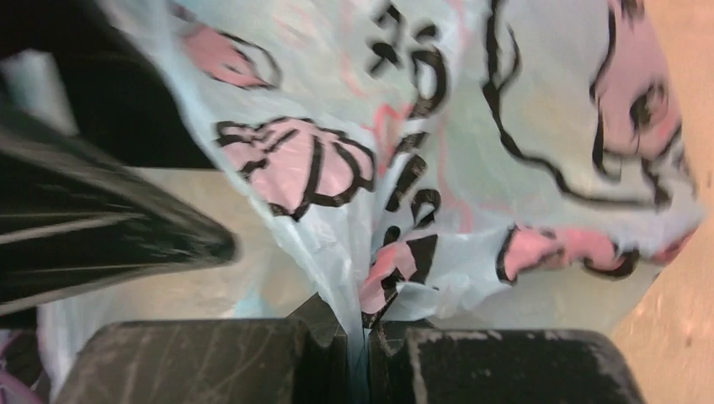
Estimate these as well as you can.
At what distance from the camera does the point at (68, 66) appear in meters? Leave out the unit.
0.147
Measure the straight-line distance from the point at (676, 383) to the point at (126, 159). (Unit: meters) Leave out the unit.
0.294
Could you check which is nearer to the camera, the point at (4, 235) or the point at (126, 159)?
point at (4, 235)
